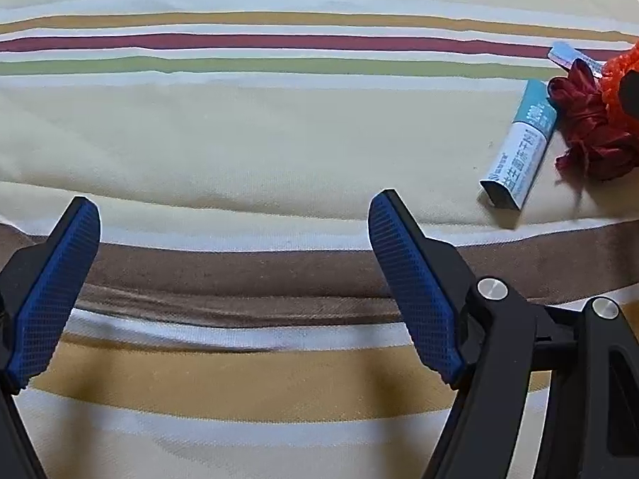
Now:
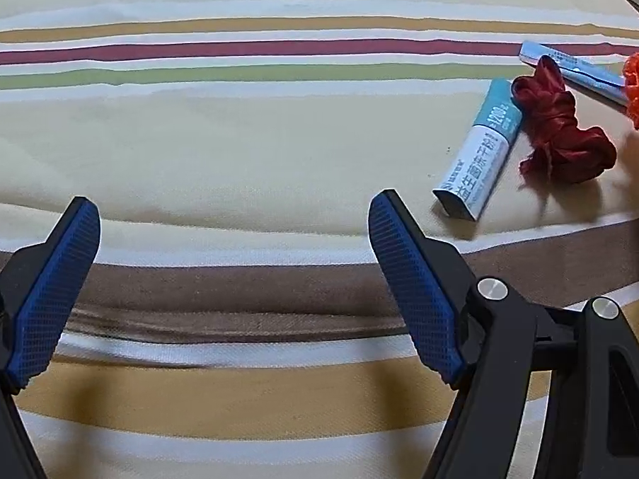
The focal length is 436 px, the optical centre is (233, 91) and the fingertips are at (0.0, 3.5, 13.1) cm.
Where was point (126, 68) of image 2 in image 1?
[176, 56]
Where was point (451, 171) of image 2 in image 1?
[497, 163]
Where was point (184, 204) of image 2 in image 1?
[241, 191]
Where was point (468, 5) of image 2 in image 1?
[502, 8]
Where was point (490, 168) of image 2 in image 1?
[531, 162]
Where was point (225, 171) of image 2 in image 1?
[278, 159]
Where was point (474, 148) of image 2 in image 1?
[516, 142]
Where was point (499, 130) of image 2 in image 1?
[537, 127]
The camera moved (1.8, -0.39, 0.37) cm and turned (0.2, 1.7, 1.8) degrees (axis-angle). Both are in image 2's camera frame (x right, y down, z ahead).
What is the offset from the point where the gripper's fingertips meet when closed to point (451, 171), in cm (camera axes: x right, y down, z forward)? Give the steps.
Same point in image 1: (497, 163)
Lens distortion: too large to triangulate
Depth by eye ≈ 14.6 cm
Right of the camera ≈ 8.2 cm
Down from the camera ≈ 3.0 cm
Offset = (right, down, depth) - fingertips = (8.2, 3.0, 14.6) - (0.0, 3.5, 13.1) = (8.2, -0.5, 1.5) cm
Would the fingertips close on that exact spot? no
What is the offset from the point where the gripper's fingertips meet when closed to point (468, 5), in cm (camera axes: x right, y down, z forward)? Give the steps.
Same point in image 1: (502, 8)
Lens distortion: too large to triangulate
Depth by eye ≈ 24.2 cm
Right of the camera ≈ 14.8 cm
Down from the camera ≈ -5.4 cm
Offset = (right, down, depth) - fingertips = (14.8, -5.4, 24.2) - (0.0, 3.5, 13.1) = (14.8, -8.9, 11.1) cm
Would the fingertips close on that exact spot? no
